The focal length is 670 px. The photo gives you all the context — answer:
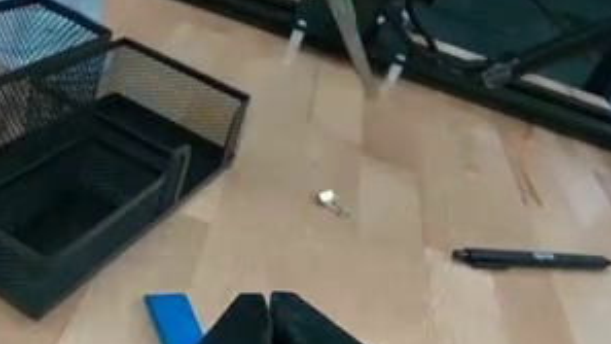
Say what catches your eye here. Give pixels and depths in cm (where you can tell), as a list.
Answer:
- organizer (50, 167): 34.6 cm
- blades (348, 23)

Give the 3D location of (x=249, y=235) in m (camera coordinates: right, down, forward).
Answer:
(-0.035, 0.039, 0.405)

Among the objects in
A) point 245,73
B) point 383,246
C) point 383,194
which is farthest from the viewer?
point 245,73

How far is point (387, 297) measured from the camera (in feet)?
1.32

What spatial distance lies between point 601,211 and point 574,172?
0.06m

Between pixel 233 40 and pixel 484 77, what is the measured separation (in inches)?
10.41

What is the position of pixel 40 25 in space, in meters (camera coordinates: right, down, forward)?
(-0.139, -0.077, 0.336)

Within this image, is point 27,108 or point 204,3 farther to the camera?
point 204,3

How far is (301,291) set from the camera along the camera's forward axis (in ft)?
1.24

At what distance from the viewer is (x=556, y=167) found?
66.8 centimetres

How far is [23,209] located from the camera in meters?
0.32

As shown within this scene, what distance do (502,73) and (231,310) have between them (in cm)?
67.8

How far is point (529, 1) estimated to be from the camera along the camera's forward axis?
3635mm

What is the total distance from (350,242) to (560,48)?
38.6 centimetres

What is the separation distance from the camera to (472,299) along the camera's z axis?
43.3 centimetres

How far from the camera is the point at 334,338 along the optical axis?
0.09m

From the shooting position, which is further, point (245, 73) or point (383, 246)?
point (245, 73)

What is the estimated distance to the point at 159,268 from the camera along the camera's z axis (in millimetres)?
352
